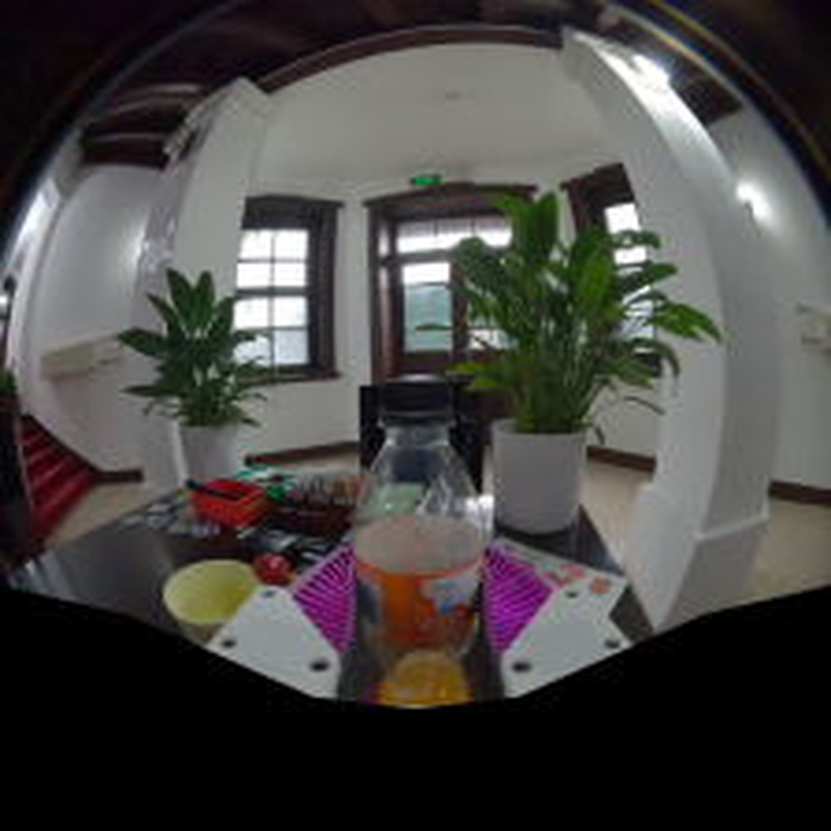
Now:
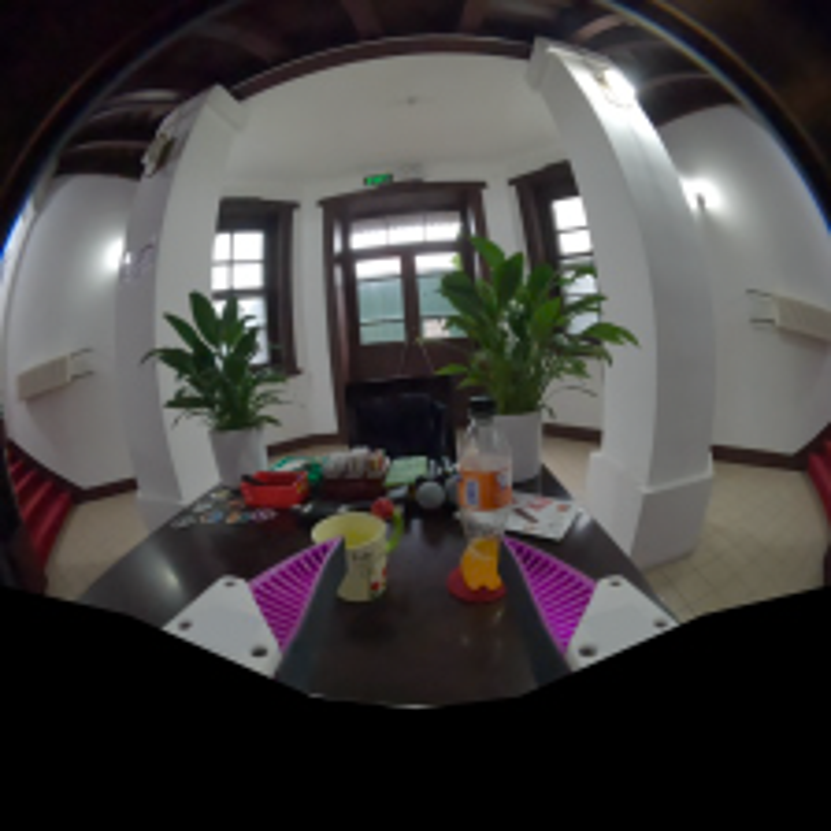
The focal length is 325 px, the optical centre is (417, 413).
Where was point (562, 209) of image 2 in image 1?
[615, 216]
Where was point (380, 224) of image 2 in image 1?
[428, 227]
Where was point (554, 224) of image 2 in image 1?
[607, 231]
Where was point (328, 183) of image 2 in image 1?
[374, 183]
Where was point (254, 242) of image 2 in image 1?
[297, 242]
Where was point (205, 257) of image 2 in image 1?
[232, 251]
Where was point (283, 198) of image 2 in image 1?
[328, 197]
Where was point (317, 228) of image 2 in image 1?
[362, 228]
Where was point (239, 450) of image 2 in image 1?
[204, 449]
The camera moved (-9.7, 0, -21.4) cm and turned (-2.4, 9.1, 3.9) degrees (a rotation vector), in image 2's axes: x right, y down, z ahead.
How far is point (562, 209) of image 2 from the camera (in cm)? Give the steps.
In image 1: (615, 216)
Lens distortion: too large to triangulate
Estimated depth: about 279.7 cm
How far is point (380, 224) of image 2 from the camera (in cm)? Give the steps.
In image 1: (428, 227)
Lens distortion: too large to triangulate
Estimated depth: about 354.5 cm
